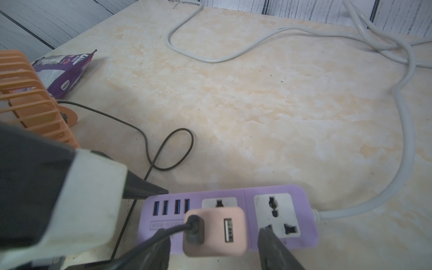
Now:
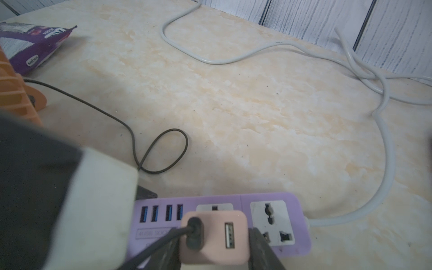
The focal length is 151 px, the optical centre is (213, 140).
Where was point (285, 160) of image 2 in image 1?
[290, 148]
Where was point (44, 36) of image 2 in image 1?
[73, 63]
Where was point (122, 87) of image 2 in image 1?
[136, 96]
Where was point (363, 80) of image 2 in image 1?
[383, 52]
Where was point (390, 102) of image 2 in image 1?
[418, 71]
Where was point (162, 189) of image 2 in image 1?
[172, 184]
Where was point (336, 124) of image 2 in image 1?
[349, 105]
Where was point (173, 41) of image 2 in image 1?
[178, 47]
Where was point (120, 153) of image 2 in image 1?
[136, 154]
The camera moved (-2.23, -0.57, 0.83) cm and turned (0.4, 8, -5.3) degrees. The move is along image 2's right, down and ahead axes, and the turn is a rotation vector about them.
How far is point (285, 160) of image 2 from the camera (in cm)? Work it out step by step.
Same point in image 1: (290, 148)
Lens distortion: small
Corrected for the turn = (290, 148) rotated by (-0.4, -8, 5.3) degrees = (264, 154)
Shift in x = 264 - 285 = -21 px
Pixels from centre = 264 - 213 = 51 px
Depth = (focal length × move right - pixels from centre × move ahead) / shift = (151 × (-2.23) - 51 × 0.83) / (-21) = (-336.73 - 42.33) / (-21) = -379.06 / (-21) = 18.1 cm
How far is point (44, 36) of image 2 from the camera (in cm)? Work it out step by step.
Same point in image 1: (73, 63)
Lens distortion: small, but non-square pixels can throw off triangulation
Depth by eye ≈ 24.4 cm
